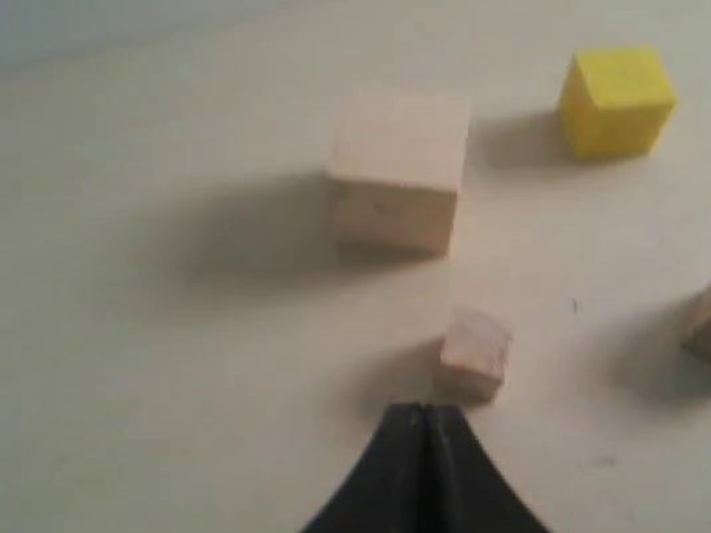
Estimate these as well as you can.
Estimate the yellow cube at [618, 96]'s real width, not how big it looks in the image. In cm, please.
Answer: approx. 8.8 centimetres
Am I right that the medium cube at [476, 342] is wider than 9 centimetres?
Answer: no
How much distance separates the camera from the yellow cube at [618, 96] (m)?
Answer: approx. 0.459 metres
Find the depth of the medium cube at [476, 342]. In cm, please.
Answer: approx. 37.5 centimetres
